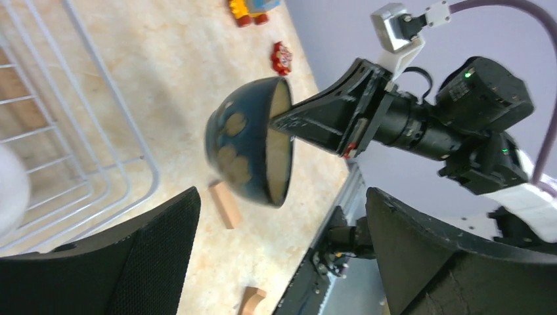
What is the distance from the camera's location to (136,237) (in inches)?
3.30

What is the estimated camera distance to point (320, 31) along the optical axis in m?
0.776

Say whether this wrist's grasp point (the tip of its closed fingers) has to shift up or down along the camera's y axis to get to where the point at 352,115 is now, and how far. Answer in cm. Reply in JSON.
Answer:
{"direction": "up", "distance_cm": 6.4}

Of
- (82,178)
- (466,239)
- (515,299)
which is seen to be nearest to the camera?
(515,299)

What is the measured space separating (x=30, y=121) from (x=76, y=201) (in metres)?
0.088

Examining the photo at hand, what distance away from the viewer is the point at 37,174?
0.270m

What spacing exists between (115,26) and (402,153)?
766 millimetres

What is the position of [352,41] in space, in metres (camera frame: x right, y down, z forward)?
(0.184, -0.311, 0.753)

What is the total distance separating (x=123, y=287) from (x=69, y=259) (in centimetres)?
2.4

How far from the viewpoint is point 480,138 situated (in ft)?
0.984

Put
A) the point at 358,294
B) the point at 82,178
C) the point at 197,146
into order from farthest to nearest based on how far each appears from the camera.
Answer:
1. the point at 358,294
2. the point at 197,146
3. the point at 82,178

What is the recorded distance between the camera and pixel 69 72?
0.981 ft

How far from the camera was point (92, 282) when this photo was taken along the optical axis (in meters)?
0.064

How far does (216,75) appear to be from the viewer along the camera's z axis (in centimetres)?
48.5

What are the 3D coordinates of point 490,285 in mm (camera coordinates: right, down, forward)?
(44, 27, 60)

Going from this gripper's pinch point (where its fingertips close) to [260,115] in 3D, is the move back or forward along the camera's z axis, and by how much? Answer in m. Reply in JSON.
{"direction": "forward", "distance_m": 0.067}

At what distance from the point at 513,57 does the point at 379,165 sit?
423 mm

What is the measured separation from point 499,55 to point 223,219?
2.255 ft

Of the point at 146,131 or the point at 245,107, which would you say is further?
the point at 146,131

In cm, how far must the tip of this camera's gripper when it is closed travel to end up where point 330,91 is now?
19.1

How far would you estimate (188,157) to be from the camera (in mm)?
413

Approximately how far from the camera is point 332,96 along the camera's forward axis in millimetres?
298

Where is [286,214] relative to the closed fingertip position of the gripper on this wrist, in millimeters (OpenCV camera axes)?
(6, 96, 431)

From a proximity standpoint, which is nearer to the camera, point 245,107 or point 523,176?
point 245,107

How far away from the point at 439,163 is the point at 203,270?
27.74 inches

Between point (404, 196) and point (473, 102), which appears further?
point (404, 196)

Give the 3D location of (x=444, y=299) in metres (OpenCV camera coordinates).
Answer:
(0.044, 0.039, 0.077)
